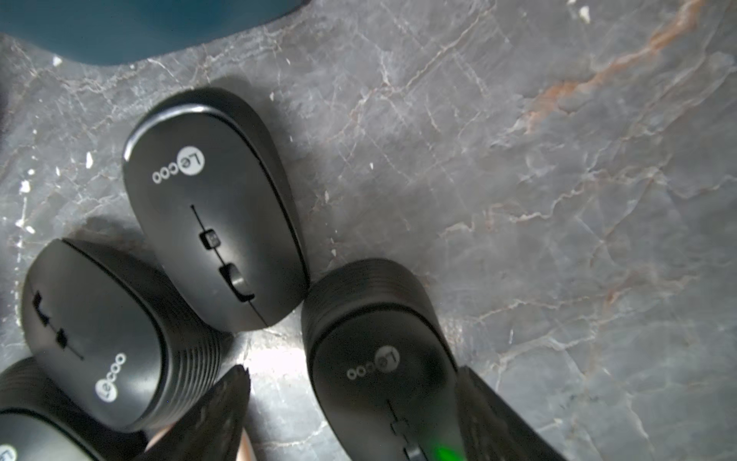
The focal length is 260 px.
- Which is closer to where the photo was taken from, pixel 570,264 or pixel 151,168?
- Pixel 151,168.
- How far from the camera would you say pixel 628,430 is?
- Approximately 123 millimeters.
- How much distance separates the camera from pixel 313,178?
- Approximately 120 millimeters.
